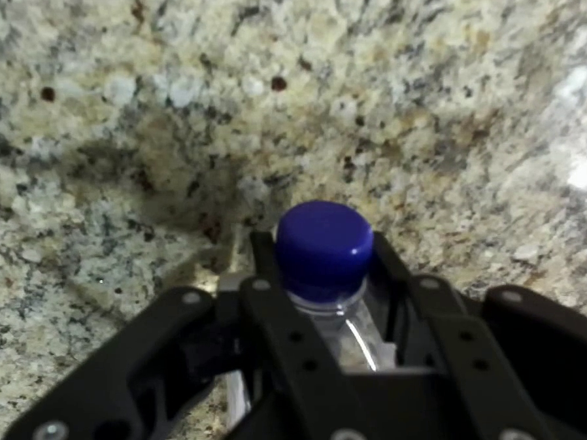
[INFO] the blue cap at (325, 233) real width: 2.8 centimetres.
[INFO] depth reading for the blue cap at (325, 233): 14.5 centimetres.
